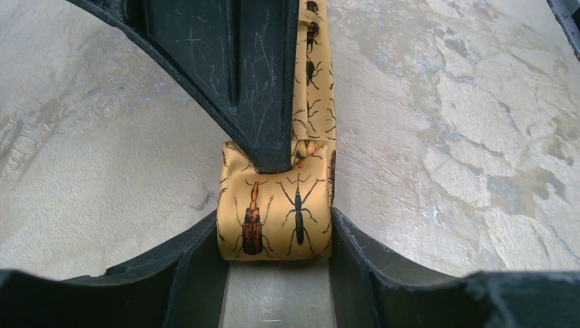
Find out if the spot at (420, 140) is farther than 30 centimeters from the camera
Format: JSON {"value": false}
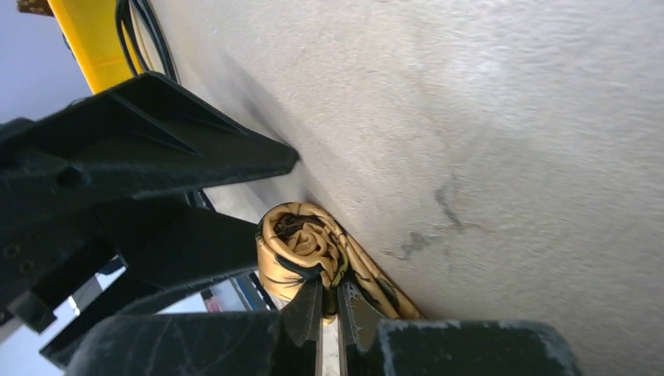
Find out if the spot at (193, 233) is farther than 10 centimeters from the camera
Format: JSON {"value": true}
